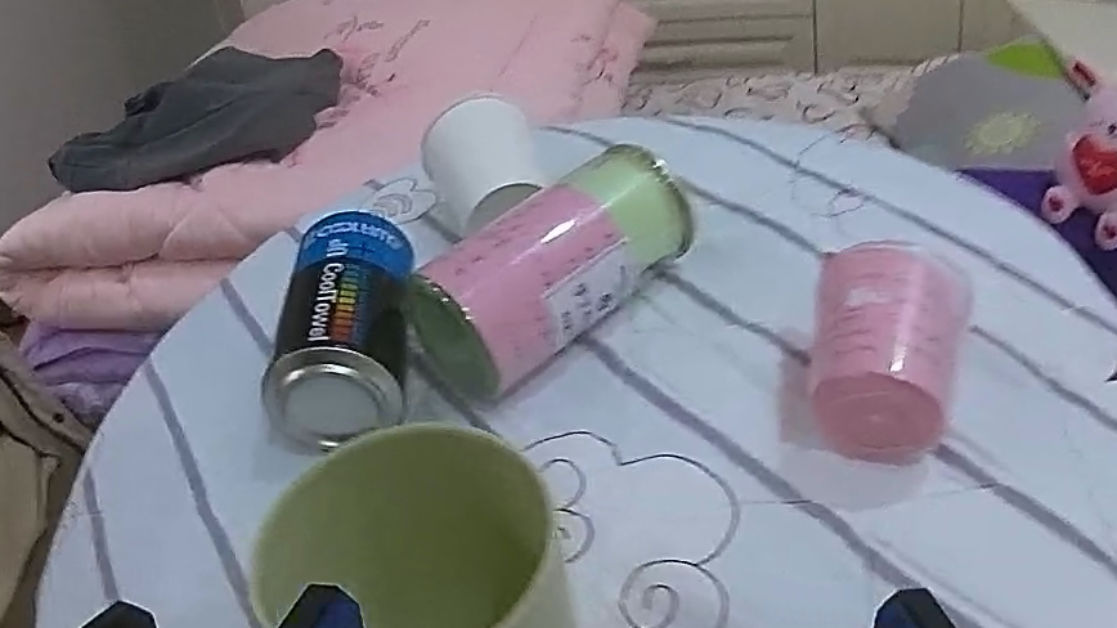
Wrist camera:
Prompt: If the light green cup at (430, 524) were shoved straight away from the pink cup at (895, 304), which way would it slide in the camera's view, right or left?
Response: left

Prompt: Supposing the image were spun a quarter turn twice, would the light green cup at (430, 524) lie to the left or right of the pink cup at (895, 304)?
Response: right

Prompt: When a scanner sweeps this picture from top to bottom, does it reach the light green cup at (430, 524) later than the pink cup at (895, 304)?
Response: yes

